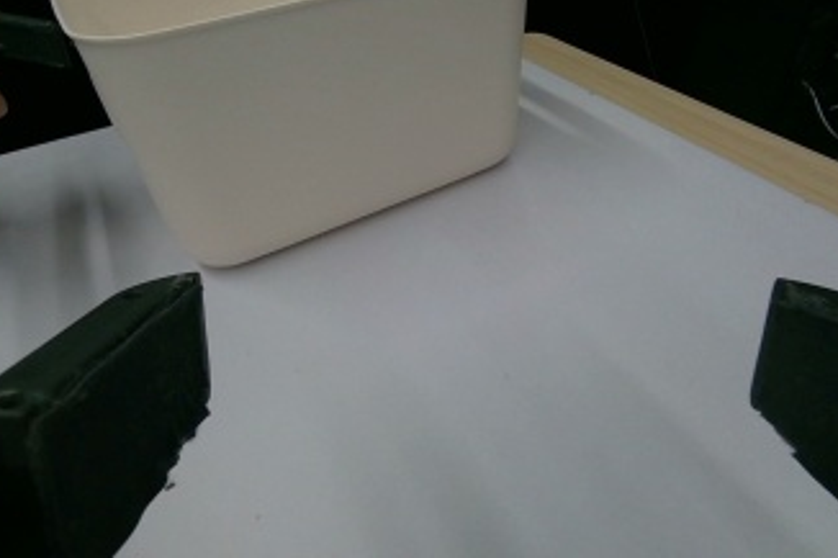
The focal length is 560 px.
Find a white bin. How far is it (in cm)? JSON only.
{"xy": [302, 63], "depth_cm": 28.0}
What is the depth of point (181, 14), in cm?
40.0
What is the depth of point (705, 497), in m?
0.218
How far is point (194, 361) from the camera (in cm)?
8.2
